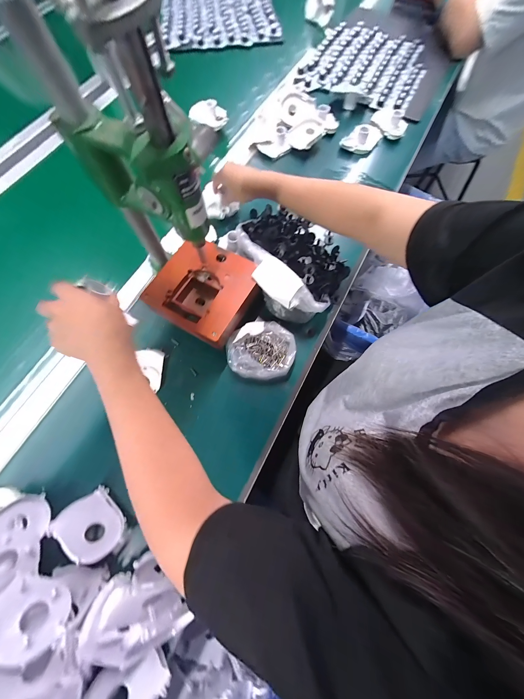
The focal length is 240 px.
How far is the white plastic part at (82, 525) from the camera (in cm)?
32.8
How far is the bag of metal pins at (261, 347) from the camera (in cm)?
42.0
